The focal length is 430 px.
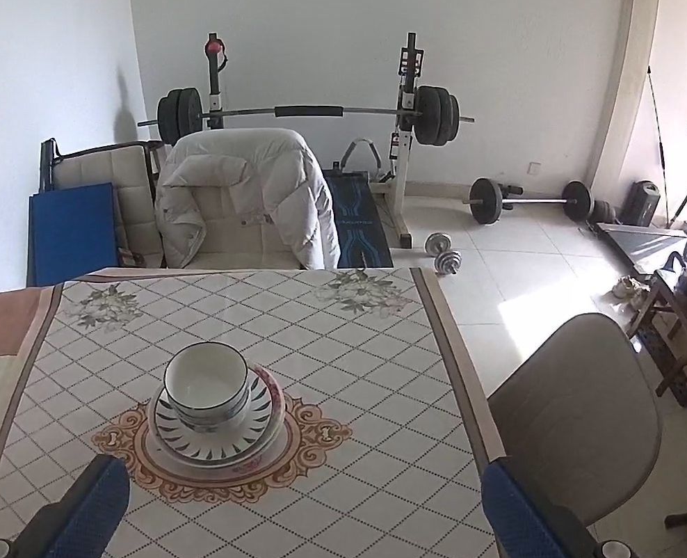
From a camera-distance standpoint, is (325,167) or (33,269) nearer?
(33,269)

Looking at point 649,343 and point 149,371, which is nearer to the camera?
point 149,371

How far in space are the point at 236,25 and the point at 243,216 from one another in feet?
4.607

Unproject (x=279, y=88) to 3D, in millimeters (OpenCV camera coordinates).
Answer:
(-348, -1119, 2314)

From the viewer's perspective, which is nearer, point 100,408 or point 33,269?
point 100,408

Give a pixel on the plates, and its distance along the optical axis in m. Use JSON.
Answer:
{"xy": [231, 438], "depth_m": 0.570}

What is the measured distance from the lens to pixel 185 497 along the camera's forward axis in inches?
20.26

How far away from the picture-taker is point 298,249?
1403mm

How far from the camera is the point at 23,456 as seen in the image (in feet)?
1.700

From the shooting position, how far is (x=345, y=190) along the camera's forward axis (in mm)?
2343

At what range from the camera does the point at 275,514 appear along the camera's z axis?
510 mm

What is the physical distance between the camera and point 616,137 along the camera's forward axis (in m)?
2.492

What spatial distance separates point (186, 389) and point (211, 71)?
1877 mm

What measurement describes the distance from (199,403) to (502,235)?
7.737ft

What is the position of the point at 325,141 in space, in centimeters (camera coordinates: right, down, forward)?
(-9.3, -81.5, 245.1)

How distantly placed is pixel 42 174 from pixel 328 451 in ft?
4.489

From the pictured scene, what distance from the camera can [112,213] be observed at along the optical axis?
128.1cm

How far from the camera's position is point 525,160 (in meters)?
2.717
